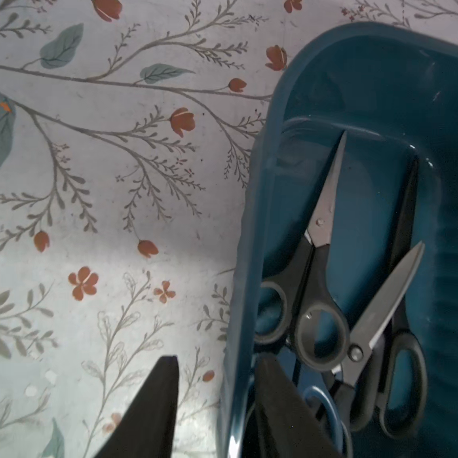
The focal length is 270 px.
Query: Where, left or right, would the scissors at (393, 338) be in a top-bottom flipped copy of the picture?
Result: right
Query: Would the horizontal pixel coordinate of the centre be larger than that of the scissors at (393, 338)?
Result: no
